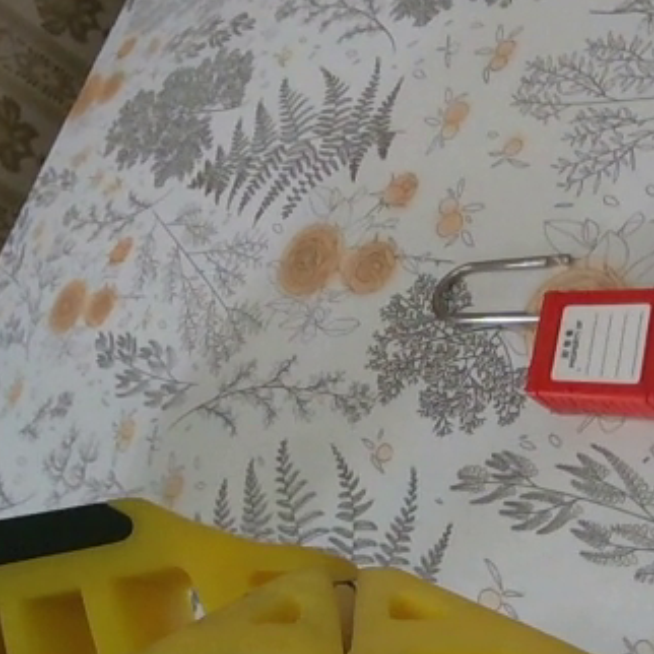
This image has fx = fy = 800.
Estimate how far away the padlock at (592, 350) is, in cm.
26.5
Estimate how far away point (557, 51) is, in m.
0.346
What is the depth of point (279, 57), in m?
0.490
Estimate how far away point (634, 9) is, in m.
0.328
